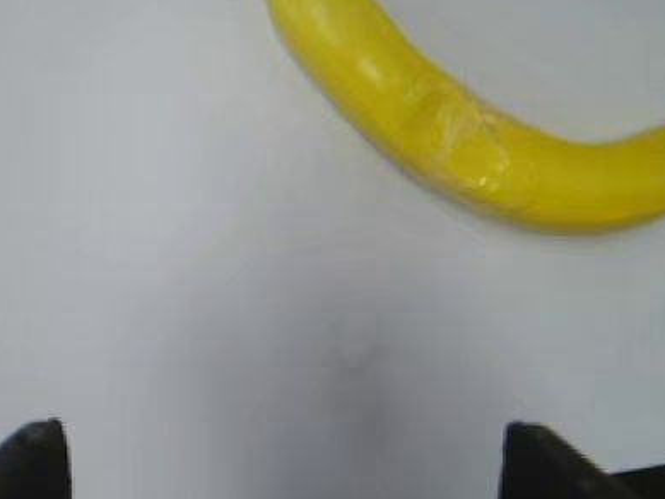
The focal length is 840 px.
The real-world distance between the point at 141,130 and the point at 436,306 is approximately 5.2 inches.
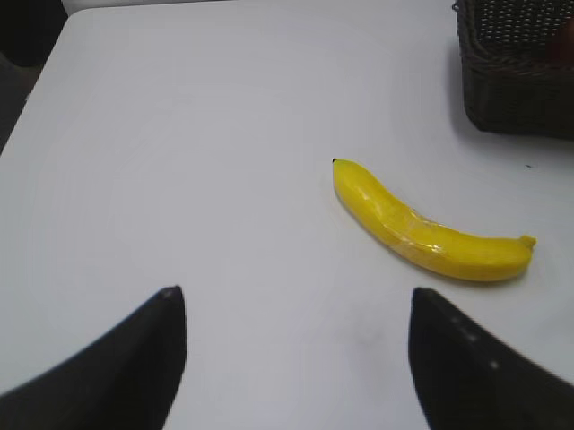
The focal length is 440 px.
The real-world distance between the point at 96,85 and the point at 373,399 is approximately 17.8 inches.
